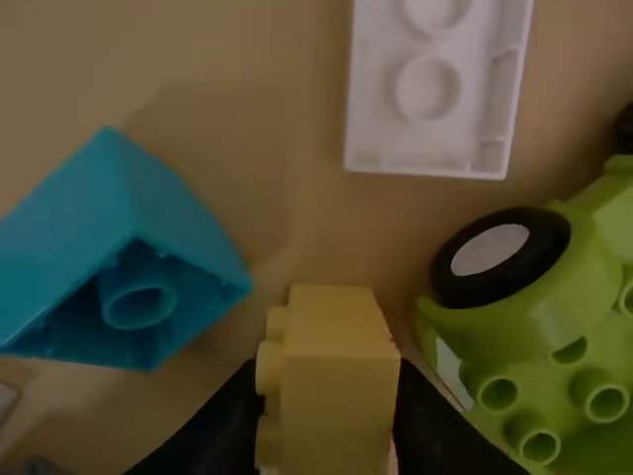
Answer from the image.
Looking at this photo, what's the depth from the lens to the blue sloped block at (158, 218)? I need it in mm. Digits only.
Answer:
69
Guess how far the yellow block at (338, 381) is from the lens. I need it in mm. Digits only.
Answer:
64
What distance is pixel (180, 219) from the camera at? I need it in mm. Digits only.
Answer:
76
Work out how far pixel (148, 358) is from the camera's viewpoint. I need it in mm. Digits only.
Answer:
83
